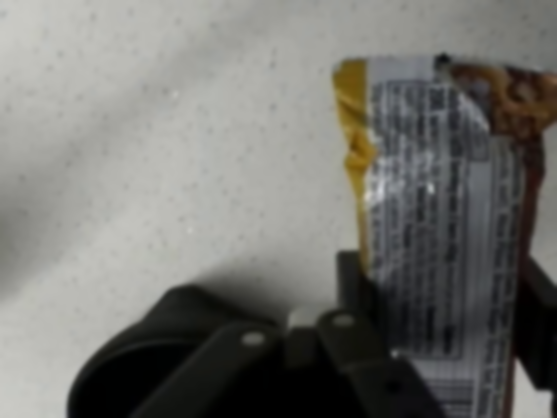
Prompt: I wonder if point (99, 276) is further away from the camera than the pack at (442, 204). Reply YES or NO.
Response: YES

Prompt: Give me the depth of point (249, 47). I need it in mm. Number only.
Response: 276

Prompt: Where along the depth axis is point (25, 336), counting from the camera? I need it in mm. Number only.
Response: 368

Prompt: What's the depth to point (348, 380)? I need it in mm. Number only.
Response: 99

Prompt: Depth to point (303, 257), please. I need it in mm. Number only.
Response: 334

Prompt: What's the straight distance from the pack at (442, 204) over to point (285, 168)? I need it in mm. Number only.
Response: 177

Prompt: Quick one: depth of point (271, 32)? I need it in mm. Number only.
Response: 272

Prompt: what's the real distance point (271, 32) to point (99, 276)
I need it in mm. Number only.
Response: 166

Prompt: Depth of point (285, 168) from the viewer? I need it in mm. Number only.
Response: 306

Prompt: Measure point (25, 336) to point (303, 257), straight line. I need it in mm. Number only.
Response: 173

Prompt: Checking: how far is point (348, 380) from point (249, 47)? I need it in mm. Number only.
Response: 205

